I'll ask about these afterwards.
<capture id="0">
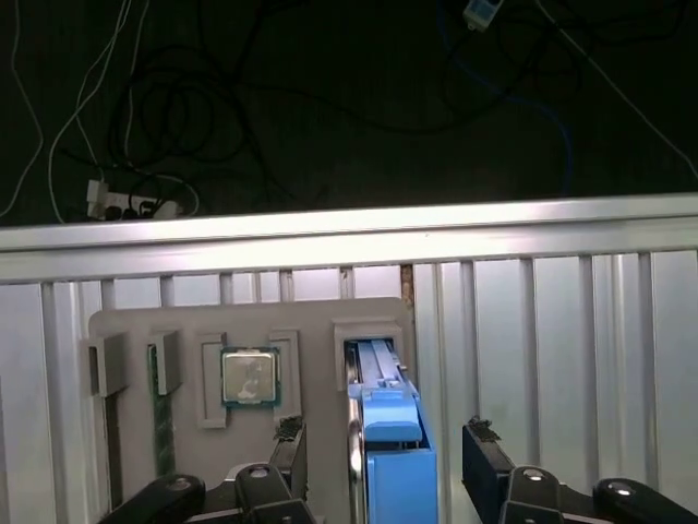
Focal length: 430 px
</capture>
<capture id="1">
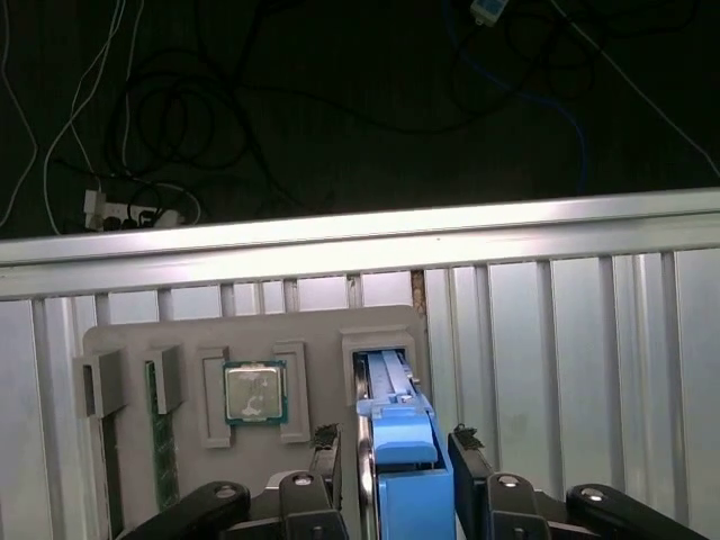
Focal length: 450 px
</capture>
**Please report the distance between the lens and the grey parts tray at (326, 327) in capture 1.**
268 mm

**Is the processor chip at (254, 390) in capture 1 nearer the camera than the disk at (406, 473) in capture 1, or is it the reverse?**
The disk

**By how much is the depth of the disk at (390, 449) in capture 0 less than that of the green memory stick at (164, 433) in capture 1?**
129 mm

